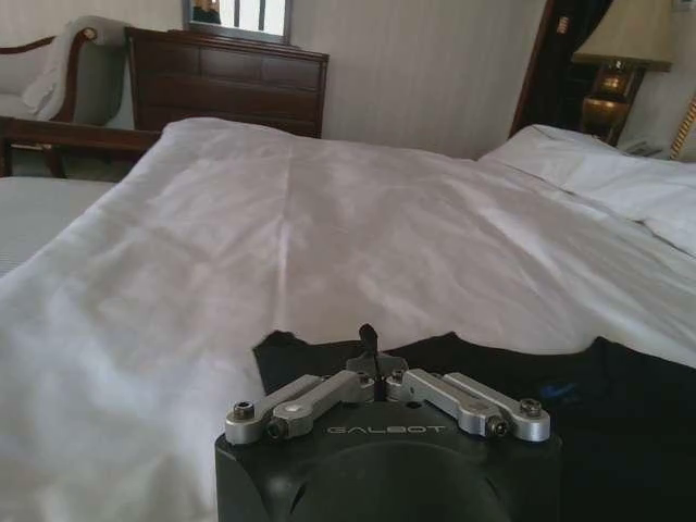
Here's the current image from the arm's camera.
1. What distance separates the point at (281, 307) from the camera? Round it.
In this image, the depth of the point at (281, 307) is roughly 41 cm.
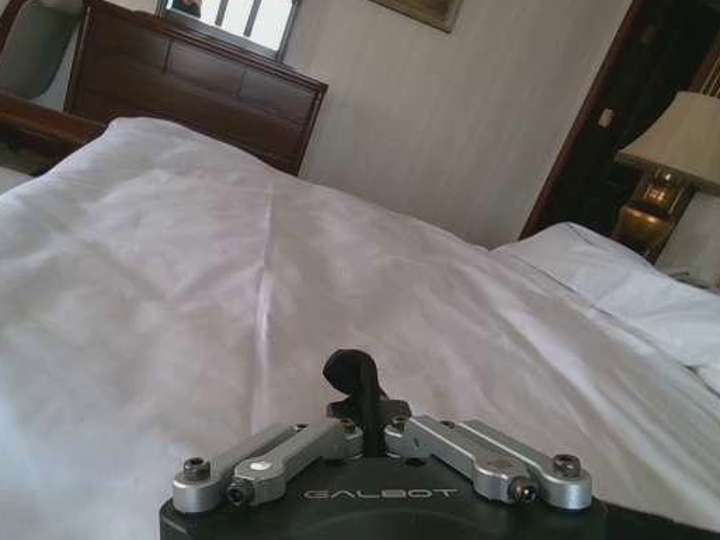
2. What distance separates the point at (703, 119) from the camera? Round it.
In this image, the depth of the point at (703, 119) is roughly 216 cm.
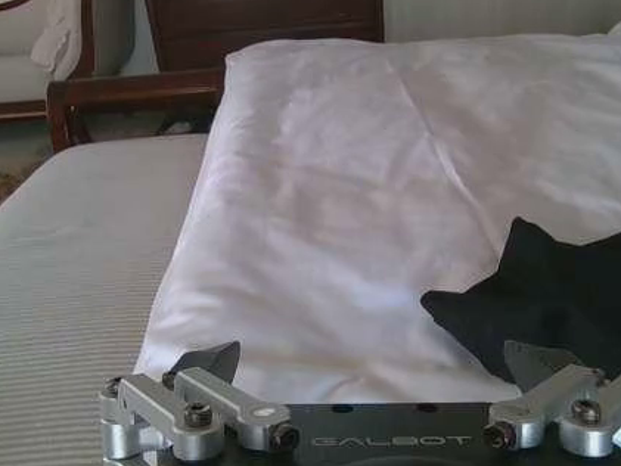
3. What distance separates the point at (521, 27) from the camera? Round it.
In this image, the depth of the point at (521, 27) is roughly 336 cm.
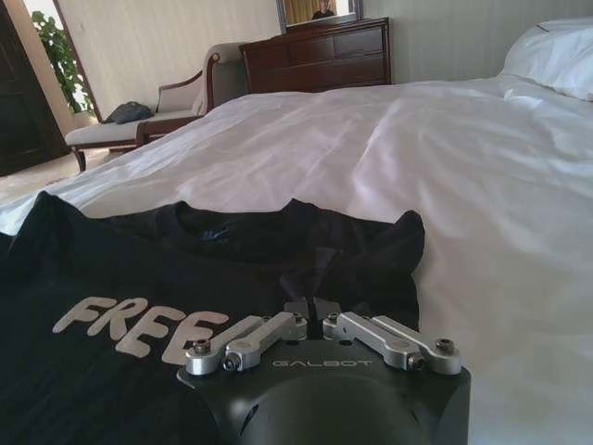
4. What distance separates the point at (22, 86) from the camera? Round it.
In this image, the depth of the point at (22, 86) is roughly 411 cm.
